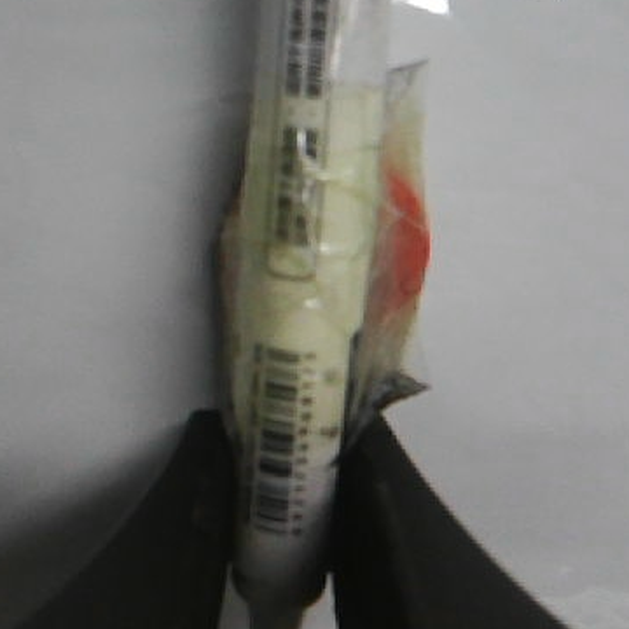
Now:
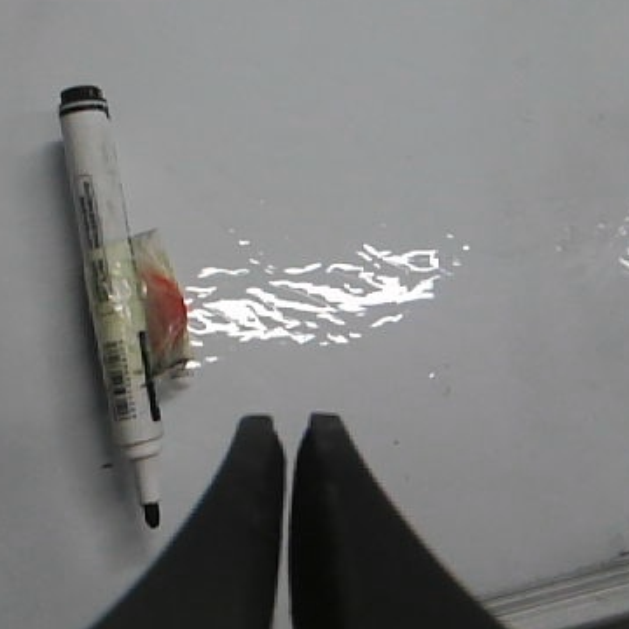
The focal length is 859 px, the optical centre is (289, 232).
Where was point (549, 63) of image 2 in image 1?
out of view
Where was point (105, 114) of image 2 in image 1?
out of view
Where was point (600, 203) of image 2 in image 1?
out of view
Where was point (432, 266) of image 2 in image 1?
out of view
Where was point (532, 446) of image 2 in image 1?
out of view
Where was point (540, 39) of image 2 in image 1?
out of view
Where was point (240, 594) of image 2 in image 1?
on the gripper
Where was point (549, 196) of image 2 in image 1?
out of view
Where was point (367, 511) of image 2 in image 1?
on the gripper
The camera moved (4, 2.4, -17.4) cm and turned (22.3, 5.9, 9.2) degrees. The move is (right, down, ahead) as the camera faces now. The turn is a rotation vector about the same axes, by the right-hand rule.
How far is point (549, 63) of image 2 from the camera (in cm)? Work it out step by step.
Match in image 1: out of view, so can't triangulate
Depth by eye ≈ 32.8 cm
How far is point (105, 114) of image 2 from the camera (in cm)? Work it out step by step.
Match in image 1: out of view, so can't triangulate
Depth by eye ≈ 27.4 cm
